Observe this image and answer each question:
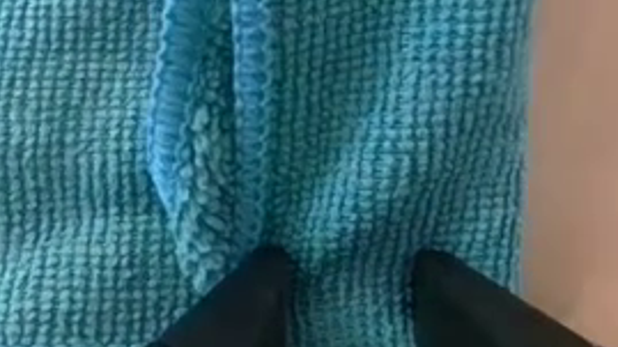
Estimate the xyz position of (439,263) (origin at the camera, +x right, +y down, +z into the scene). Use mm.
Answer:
(17, 12, 99)

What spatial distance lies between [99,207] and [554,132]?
0.243 feet

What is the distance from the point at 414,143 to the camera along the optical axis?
0.107 m

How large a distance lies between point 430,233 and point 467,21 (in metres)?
0.031

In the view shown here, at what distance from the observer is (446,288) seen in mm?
91

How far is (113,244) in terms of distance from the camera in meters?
0.114

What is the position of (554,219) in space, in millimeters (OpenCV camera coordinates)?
(40, 7, 121)

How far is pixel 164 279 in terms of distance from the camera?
0.112 meters

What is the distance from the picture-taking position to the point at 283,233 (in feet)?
0.363

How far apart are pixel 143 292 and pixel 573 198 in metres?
0.070

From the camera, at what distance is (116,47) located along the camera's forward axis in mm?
120

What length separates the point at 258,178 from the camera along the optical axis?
0.109m

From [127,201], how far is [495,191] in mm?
57

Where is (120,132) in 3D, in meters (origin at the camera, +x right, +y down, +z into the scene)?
(-0.030, -0.007, 0.119)

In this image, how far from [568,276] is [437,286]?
1.47 inches

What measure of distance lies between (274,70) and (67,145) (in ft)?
0.119

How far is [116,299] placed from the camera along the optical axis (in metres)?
0.112

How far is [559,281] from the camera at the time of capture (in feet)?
0.393
